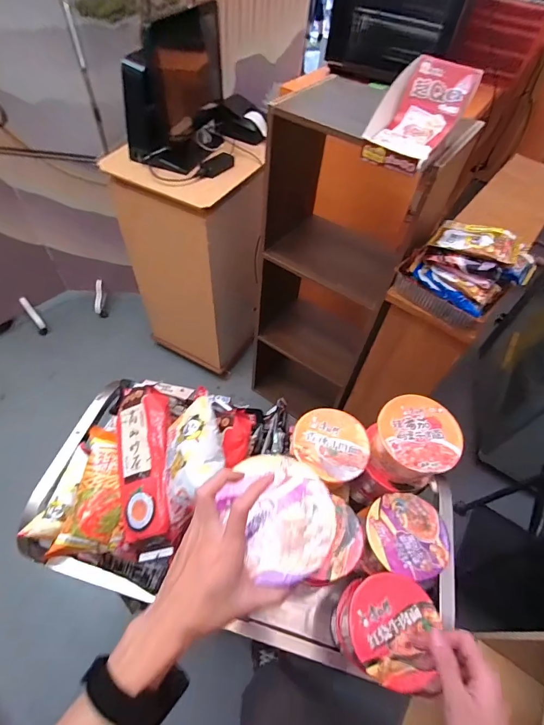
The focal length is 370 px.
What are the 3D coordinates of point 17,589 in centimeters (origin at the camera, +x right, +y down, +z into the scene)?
(-73.8, 66.0, 106.7)

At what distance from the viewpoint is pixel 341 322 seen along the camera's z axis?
146.9cm

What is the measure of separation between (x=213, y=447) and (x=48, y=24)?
1323 millimetres

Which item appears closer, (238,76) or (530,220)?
(530,220)

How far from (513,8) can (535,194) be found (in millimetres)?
647

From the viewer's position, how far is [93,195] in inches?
60.73

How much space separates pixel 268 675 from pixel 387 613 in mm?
647

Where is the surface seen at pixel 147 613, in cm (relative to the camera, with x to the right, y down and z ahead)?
(-11.1, 22.5, 32.9)

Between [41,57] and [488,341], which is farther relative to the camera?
[488,341]

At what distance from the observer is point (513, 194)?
1.18m

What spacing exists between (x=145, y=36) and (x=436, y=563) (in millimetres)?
1243

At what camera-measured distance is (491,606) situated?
111.1 centimetres

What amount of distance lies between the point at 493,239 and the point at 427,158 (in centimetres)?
24.6

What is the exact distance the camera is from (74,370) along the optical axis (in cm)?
187.5

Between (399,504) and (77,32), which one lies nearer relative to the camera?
(399,504)

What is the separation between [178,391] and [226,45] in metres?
1.20

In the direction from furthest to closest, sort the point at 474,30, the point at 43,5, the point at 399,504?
the point at 474,30 > the point at 43,5 > the point at 399,504

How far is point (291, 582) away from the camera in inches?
13.88

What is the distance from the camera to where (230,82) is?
4.193 feet

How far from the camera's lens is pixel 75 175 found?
4.807 ft

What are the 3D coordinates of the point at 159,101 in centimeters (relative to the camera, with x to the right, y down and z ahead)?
(-30.3, -70.1, 98.8)

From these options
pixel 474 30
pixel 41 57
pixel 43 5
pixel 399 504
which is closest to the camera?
pixel 399 504

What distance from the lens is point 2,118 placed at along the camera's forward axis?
3.943 ft
